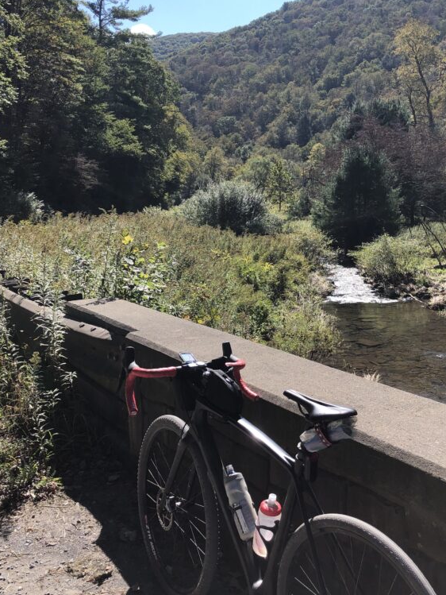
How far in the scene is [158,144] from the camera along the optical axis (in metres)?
41.3

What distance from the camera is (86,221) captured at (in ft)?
37.4

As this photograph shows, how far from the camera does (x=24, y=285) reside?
5.57m

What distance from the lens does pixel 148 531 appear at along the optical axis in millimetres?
2594

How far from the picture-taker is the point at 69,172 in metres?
29.3

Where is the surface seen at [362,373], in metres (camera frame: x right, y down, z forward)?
(2.39, 1.30, 8.37)

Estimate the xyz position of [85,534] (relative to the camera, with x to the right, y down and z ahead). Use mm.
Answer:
(-789, 1358, 2942)

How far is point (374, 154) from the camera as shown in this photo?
27.3 meters

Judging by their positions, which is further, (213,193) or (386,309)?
(213,193)

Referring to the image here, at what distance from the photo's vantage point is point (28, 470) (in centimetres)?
339

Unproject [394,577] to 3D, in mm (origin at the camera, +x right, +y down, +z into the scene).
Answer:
(537, 876, 1552)

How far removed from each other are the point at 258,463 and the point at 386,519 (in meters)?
0.77

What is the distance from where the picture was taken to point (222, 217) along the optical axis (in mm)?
22772

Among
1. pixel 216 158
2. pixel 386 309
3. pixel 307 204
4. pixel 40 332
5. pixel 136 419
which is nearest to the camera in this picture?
pixel 136 419

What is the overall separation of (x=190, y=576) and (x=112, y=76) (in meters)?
41.1

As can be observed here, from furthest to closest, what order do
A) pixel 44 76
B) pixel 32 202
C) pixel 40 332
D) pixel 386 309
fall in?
pixel 44 76
pixel 32 202
pixel 386 309
pixel 40 332

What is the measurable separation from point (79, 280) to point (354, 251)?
20823 mm

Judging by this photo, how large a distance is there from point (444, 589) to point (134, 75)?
42.8m

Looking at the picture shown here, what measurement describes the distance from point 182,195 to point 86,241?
149ft

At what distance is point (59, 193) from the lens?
1169 inches

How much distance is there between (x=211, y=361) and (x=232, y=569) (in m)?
1.23

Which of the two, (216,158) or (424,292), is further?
(216,158)
